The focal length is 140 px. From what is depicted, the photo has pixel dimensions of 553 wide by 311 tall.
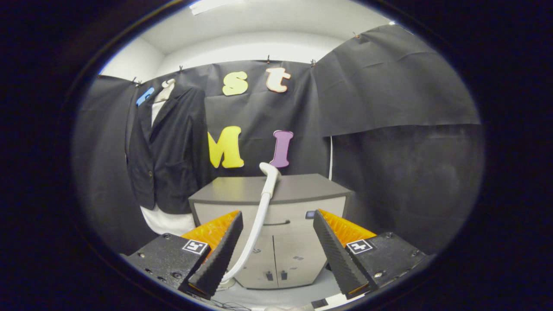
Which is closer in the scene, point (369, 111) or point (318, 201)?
point (318, 201)

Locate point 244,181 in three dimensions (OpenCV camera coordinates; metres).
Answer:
(-0.166, 0.126, 0.617)

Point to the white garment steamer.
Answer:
(268, 179)

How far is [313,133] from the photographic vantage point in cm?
103.9

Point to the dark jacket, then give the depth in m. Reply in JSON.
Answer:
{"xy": [166, 151], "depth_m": 0.421}

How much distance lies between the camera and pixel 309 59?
1.003m

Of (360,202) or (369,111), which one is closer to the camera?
(369,111)

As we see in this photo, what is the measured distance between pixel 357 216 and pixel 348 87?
0.944 metres

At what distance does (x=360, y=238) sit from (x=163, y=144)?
65.9 cm

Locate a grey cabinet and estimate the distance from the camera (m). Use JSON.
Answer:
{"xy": [270, 215], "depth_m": 0.393}

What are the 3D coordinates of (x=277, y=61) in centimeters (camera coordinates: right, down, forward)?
(-3.1, -100.1, 97.8)

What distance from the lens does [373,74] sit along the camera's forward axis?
18.72 inches

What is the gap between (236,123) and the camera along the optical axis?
96.8 cm

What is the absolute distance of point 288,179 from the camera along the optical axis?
0.623 m

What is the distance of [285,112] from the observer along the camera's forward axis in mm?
1005

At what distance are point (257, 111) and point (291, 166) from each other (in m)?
0.545

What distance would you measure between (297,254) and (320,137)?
2.976ft

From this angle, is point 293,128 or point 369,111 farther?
point 293,128

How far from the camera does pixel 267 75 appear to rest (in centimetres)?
97.2

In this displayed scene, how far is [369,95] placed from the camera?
0.553 metres
